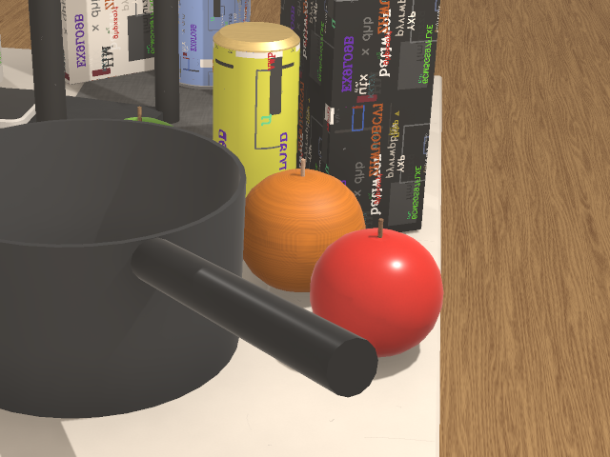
how much further back is the can at <256, 96> compared to the pot at <105, 296>
Answer:
6in
Which is more close to camera, the point at <2, 398> or the point at <262, 16>?
Answer:
the point at <2, 398>
How far away does the point at <380, 321> sit from the point where this was shot?
Answer:
24in
